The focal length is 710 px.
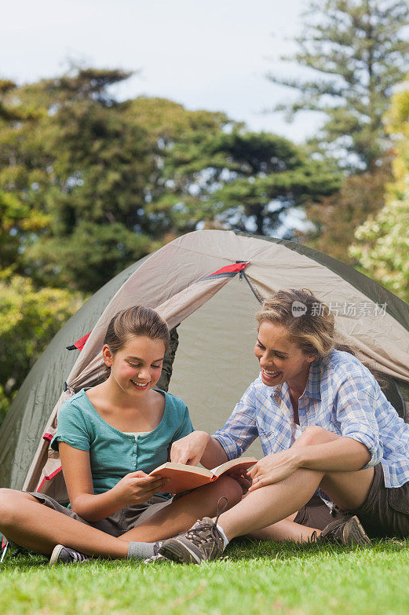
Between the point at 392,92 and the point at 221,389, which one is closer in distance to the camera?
the point at 221,389

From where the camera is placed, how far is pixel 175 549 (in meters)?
2.03

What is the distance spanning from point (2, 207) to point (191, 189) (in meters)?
9.22

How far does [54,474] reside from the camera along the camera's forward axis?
278 cm

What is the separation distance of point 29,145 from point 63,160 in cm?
156

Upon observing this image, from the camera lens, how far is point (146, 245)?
1715cm

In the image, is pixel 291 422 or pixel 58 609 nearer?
pixel 58 609

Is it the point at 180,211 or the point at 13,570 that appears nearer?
the point at 13,570

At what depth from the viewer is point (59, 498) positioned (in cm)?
292

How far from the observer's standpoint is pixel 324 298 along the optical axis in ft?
10.5

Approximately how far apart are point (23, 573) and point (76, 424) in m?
0.54

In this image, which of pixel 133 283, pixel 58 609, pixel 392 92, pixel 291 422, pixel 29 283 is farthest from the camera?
pixel 392 92

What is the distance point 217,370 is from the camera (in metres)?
4.06

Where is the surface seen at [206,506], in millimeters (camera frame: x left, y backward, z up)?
(-8, -2265, -636)

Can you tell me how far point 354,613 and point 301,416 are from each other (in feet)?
4.52

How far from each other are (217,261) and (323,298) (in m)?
0.52

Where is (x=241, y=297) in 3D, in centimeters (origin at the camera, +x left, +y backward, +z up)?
(-21, -409, 6)

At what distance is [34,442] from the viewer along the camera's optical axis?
120 inches

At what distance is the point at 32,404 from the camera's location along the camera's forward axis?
10.7ft

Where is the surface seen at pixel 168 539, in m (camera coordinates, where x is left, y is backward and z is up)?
(0.11, -2.08, -0.68)

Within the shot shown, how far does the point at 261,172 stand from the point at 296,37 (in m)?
3.66

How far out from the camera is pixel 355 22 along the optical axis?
1735 cm

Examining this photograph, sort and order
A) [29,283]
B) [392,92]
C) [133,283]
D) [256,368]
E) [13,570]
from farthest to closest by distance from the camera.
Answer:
[392,92]
[29,283]
[256,368]
[133,283]
[13,570]
